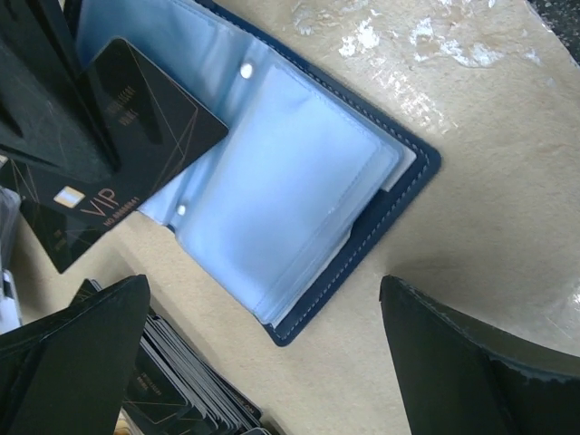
camera-to-point at (x=479, y=159) distance = 5.1 inches
the point at (x=91, y=207) compared to the point at (x=31, y=416), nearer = The point at (x=31, y=416)
lens-to-point at (x=173, y=309) distance = 8.5 inches
larger camera distance the point at (x=72, y=43) or the point at (x=212, y=264) = The point at (x=212, y=264)
distance from the point at (x=72, y=43) to the point at (x=212, y=264) = 4.0 inches
